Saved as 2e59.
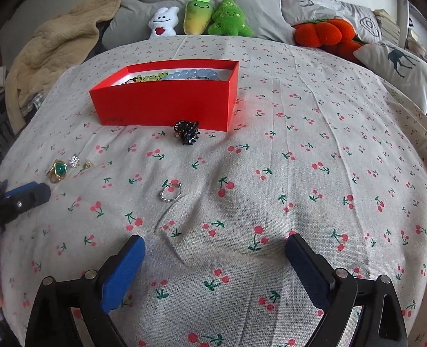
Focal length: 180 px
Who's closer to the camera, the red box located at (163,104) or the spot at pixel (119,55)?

The red box located at (163,104)

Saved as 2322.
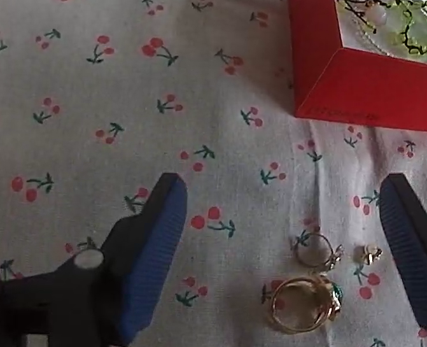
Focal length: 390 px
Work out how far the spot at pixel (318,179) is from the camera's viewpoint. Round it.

~7in

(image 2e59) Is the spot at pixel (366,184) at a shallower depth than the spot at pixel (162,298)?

No

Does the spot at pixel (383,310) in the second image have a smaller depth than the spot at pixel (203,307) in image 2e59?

No

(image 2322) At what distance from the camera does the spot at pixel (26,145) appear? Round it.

~6in

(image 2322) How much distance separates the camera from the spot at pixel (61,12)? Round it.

~7in

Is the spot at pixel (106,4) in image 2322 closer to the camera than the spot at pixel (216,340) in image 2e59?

No

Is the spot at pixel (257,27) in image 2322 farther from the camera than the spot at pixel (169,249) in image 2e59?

Yes

